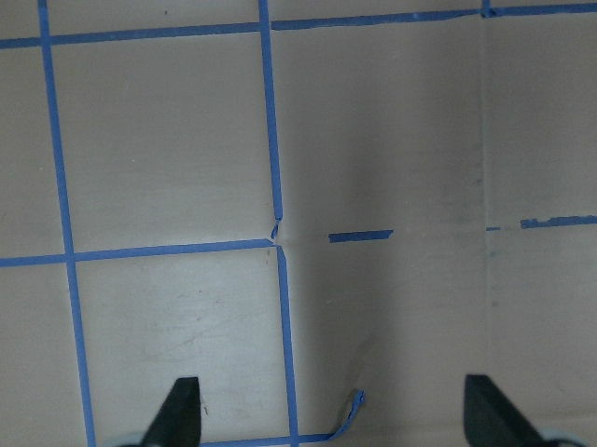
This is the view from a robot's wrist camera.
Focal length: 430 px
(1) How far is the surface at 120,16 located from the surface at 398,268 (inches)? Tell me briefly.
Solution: The distance from the surface at 120,16 to the surface at 398,268 is 16.6 in.
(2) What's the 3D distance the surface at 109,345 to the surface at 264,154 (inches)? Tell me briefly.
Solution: The distance of the surface at 109,345 from the surface at 264,154 is about 11.4 in.
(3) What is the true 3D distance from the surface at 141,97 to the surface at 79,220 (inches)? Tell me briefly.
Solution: A string stretched from the surface at 141,97 to the surface at 79,220 would measure 6.2 in.
